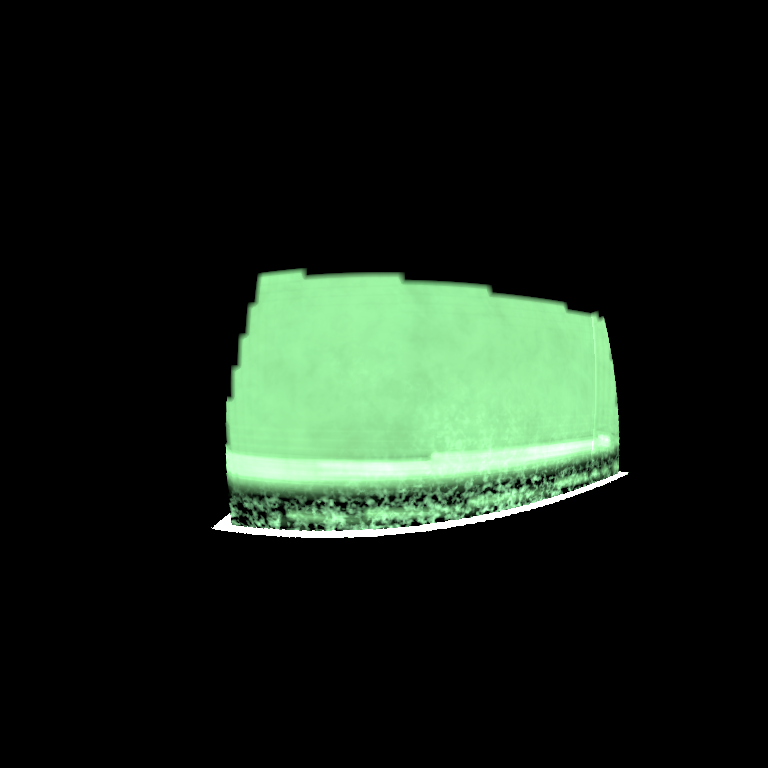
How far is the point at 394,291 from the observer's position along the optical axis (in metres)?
1.769

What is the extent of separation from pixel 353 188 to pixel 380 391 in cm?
175.9

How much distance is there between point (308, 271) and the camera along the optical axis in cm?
168.7

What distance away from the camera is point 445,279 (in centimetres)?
186.0

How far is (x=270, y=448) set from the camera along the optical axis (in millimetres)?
1473

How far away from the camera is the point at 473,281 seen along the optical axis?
75.02 inches

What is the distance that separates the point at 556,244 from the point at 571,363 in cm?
137.8

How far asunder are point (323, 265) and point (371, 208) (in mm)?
701

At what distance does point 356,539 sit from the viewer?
137.7 cm

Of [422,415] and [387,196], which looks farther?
[387,196]

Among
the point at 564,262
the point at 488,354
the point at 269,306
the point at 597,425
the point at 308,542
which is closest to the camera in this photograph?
the point at 308,542

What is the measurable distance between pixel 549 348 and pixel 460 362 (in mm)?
899

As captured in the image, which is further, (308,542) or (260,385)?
(260,385)

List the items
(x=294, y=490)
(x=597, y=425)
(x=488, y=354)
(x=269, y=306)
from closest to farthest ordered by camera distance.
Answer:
(x=294, y=490), (x=269, y=306), (x=488, y=354), (x=597, y=425)

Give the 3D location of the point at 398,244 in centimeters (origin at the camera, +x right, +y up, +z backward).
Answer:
(11.0, 105.4, -184.4)

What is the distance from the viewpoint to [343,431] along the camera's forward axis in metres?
1.566

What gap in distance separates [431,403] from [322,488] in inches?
33.68

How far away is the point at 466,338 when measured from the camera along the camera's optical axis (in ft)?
5.932

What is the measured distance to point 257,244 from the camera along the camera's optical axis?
1.656 m

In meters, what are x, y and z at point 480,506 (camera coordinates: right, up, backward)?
(0.663, -0.841, -1.635)

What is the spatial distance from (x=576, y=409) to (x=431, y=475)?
1447 millimetres

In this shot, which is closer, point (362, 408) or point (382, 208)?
point (362, 408)

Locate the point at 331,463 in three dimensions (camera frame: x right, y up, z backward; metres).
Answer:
(-0.310, -0.470, -1.523)
